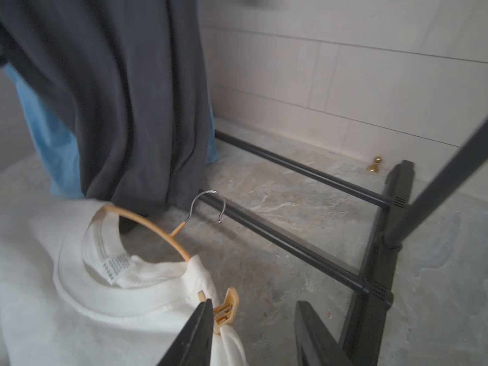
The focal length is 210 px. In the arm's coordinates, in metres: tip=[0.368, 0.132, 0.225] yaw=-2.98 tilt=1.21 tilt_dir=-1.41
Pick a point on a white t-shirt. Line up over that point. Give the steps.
White t-shirt: pixel (73, 319)
Where the gripper would land: (256, 365)
Offset right in the image ≈ -0.172 m
Offset up in the image ≈ 0.023 m
Image right, in the arm's axes = (cos(yaw), sin(yaw)) = (cos(-2.98), sin(-2.98)) = (-0.987, -0.161)
Image up, in the arm's axes = (-sin(yaw), cos(yaw)) = (0.161, -0.987)
Move = offset right × image right + offset up × image up = -0.172 × (-0.987, -0.161) + 0.023 × (0.161, -0.987) = (0.173, 0.005) m
Goal = tip + move = (0.368, 0.132) + (0.173, 0.005) = (0.541, 0.137) m
Distance to move = √(0.173² + 0.005²) = 0.173 m
Lined up before moving (within 0.02 m)? 0.173 ≥ 0.02, so no
